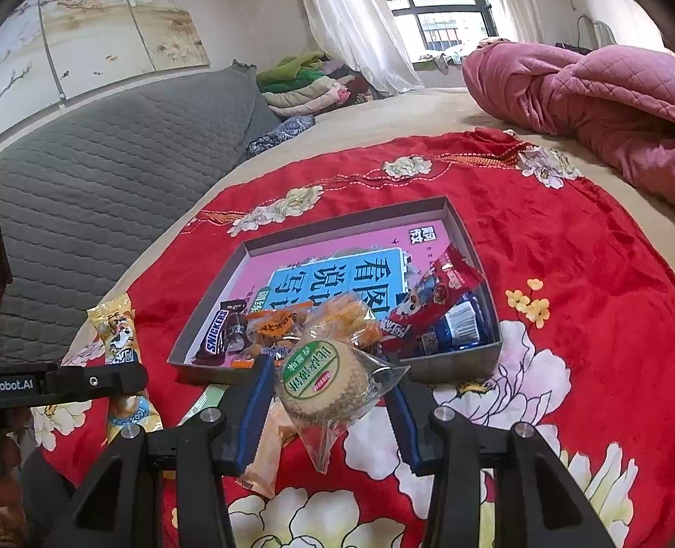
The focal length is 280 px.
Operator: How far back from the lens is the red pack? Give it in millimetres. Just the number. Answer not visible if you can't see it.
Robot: 166
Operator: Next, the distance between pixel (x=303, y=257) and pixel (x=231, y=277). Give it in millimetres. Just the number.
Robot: 105
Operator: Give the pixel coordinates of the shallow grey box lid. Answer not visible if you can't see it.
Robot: (x=459, y=233)
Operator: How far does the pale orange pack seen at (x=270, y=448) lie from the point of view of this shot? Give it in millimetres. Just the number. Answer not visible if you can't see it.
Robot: 160
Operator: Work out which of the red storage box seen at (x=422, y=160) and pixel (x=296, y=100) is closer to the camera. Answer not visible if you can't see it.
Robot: not visible
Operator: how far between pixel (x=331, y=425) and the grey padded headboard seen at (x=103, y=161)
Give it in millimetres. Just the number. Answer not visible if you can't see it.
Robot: 937
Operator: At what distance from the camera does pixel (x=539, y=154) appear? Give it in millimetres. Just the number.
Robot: 356
